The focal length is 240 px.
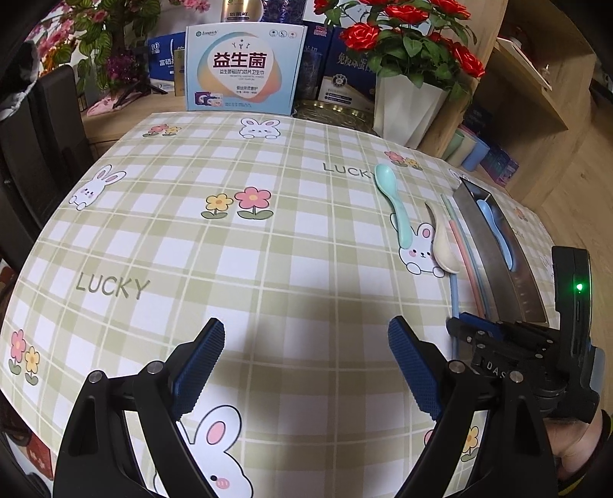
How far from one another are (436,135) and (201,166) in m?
0.52

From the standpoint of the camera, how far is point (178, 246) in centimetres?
20.5

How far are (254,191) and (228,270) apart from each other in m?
0.11

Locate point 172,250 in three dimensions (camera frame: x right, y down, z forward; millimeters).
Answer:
(-127, -4, 201)

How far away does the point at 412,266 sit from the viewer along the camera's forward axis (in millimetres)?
245

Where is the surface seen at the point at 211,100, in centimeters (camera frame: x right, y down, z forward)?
(-22.8, -37.7, 45.3)

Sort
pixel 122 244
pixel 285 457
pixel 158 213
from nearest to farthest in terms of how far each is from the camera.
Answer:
pixel 285 457 → pixel 122 244 → pixel 158 213

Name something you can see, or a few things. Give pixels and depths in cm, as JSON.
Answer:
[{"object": "checked tablecloth", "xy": [268, 249], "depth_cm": 22.3}]

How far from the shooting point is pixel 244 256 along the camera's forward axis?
21.3 cm

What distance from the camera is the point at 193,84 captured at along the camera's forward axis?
1.347 feet

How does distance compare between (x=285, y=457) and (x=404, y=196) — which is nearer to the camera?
(x=285, y=457)

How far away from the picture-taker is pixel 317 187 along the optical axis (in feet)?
0.97

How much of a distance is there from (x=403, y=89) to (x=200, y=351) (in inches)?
20.71

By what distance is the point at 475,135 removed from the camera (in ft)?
1.72

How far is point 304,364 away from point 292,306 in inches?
1.96

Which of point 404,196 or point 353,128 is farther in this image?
point 353,128

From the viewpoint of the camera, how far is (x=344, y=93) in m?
0.59

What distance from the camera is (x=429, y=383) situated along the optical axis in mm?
65
